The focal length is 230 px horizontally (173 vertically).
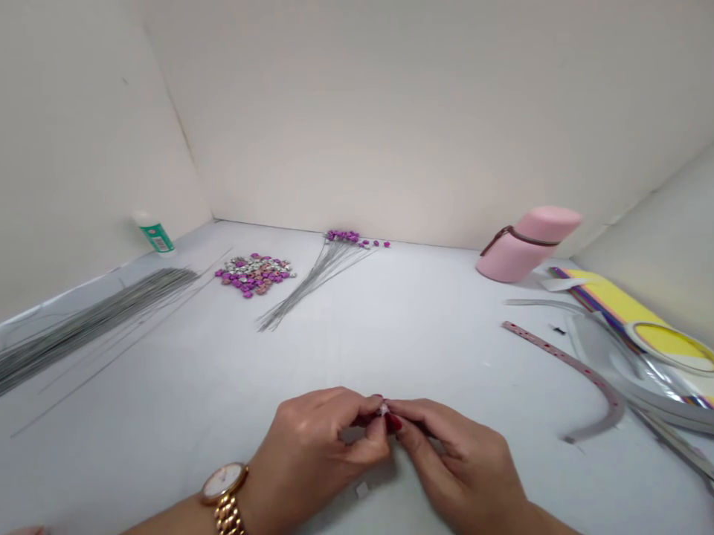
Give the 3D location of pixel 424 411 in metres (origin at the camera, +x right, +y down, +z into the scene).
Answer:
(0.048, 0.141, 0.178)

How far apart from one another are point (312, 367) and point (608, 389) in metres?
0.334

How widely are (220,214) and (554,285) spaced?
0.711m

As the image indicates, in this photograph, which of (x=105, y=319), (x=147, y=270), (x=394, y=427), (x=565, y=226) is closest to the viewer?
(x=394, y=427)

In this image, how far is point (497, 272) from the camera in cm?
45.4

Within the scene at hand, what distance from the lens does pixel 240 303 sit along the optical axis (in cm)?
30.8

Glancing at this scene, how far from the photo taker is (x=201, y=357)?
23.9 centimetres

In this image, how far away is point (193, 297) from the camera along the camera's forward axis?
0.995 ft

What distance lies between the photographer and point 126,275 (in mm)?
315

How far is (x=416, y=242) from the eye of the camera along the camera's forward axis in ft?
1.791

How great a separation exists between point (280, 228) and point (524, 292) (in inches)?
19.58

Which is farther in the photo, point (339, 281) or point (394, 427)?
point (339, 281)

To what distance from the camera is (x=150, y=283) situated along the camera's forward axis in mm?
308

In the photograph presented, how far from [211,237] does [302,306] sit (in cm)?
29.8

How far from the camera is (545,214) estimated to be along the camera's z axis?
1.260 ft

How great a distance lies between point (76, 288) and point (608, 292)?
0.833 meters

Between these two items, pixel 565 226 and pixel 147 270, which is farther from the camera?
pixel 565 226

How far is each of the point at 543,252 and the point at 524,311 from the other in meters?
0.128

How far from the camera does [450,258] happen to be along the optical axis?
513 millimetres

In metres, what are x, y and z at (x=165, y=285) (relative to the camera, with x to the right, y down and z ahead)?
(-0.287, 0.035, 0.310)

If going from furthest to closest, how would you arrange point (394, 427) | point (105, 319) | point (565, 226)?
point (565, 226), point (105, 319), point (394, 427)

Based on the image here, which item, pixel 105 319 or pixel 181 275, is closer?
pixel 105 319

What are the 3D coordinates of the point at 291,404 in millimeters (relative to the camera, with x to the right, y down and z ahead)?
(-50, 135, 166)
